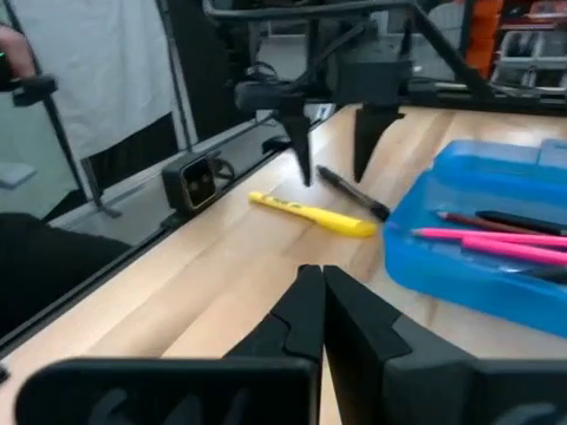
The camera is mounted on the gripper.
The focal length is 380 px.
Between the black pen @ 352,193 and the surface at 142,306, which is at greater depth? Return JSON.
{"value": "black pen @ 352,193"}
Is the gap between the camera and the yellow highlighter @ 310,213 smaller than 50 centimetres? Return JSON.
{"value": true}
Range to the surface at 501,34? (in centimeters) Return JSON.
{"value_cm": 206.6}
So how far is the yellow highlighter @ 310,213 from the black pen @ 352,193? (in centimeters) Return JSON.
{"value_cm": 5.8}
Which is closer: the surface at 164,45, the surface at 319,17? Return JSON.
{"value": "surface at 319,17"}
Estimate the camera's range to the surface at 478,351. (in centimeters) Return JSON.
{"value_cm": 22.2}
